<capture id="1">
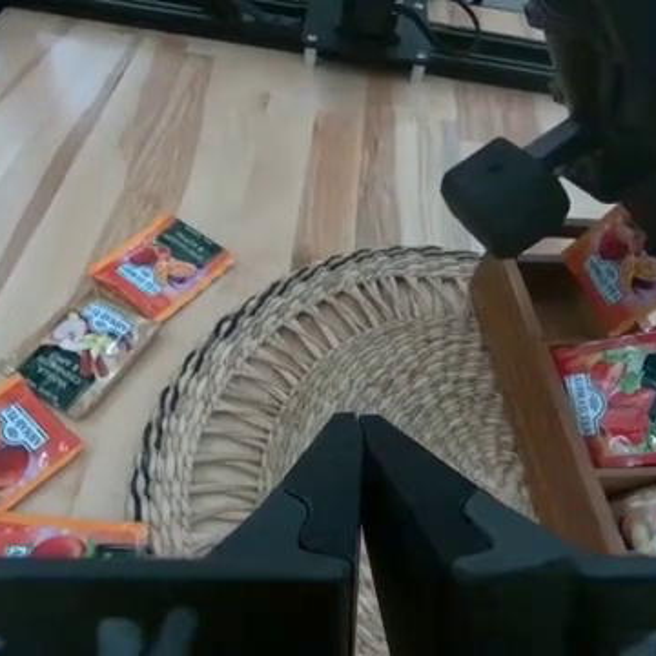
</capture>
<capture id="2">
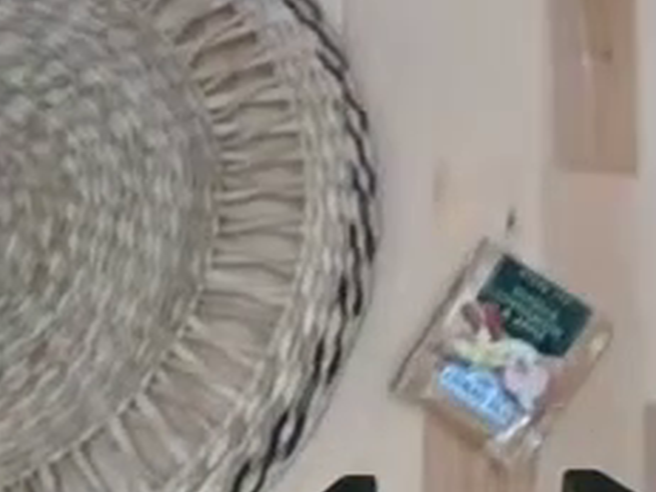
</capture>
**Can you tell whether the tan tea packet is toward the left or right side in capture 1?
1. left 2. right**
1

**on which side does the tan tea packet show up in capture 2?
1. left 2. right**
2

